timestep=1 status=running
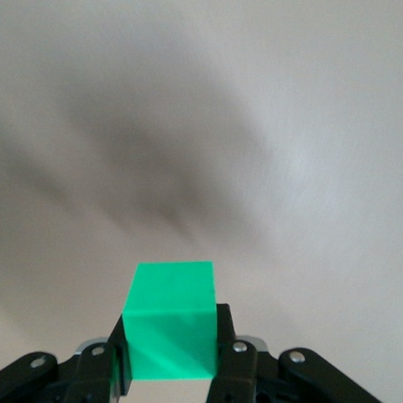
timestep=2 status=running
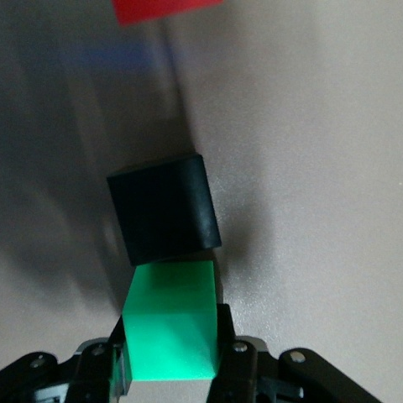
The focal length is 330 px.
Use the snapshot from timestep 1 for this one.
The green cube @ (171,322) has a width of 3.6 centimetres.
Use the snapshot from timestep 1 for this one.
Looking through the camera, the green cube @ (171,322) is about 12.4 centimetres away.
